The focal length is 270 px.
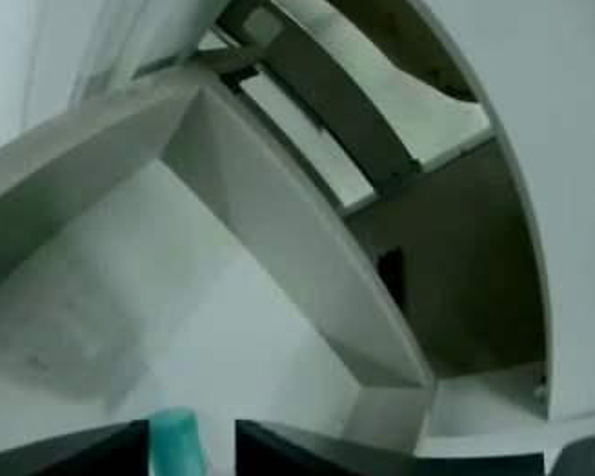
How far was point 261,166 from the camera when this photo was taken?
13.0 cm

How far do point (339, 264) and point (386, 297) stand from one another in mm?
36

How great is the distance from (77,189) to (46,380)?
0.274 ft

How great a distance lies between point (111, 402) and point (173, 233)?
0.304ft

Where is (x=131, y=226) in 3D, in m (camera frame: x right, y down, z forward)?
(-0.081, -0.009, 0.121)

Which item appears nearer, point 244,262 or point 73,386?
point 73,386

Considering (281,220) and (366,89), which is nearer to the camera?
(281,220)

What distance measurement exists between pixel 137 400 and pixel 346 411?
0.163 metres

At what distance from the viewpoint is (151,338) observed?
0.364 feet

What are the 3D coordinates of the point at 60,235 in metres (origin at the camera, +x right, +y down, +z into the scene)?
(-0.104, -0.006, 0.094)

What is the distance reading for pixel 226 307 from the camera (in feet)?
0.480

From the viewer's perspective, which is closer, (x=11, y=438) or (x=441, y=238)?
(x=11, y=438)

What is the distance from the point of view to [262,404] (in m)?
0.145

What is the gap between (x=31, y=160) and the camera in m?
0.052

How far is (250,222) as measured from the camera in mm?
153

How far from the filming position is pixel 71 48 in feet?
0.250

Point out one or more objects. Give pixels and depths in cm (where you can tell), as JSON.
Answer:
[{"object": "small teal-capped bottle", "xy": [175, 455]}, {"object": "open drawer", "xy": [162, 277], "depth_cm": 12.5}]

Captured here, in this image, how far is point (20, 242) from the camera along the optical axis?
0.068 meters
